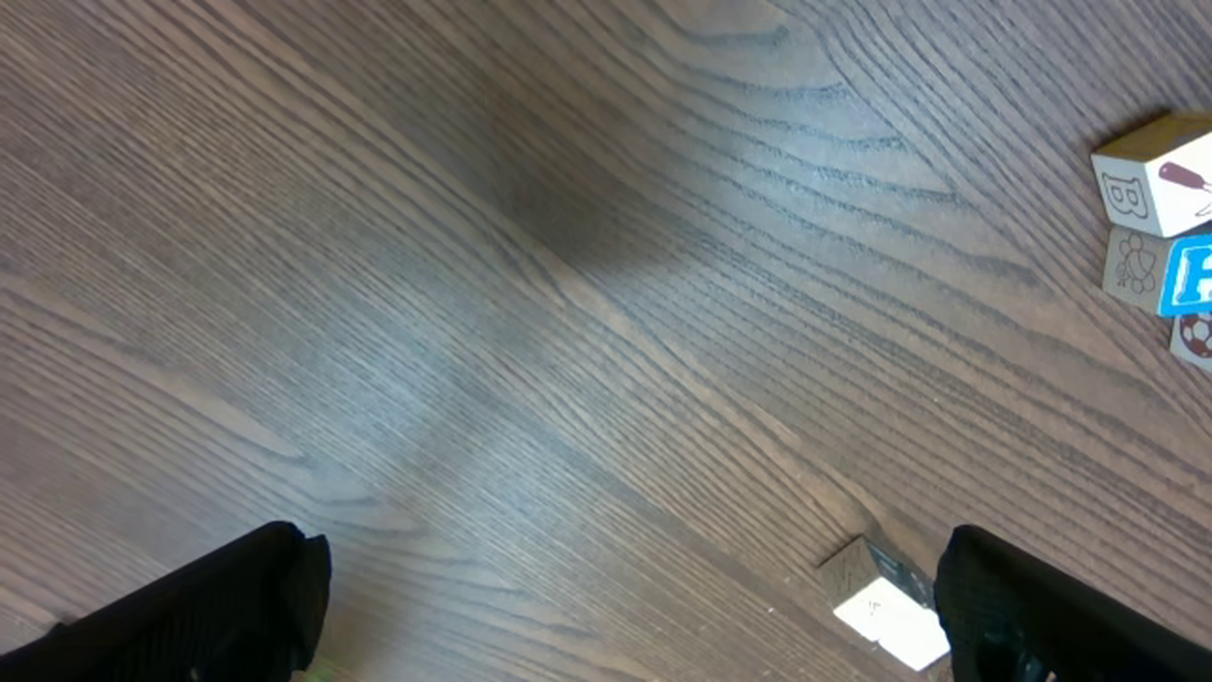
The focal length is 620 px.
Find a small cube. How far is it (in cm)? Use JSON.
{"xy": [1156, 163], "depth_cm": 20.6}
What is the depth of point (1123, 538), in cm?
30.2
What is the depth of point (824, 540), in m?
0.310
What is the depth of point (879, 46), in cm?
22.3
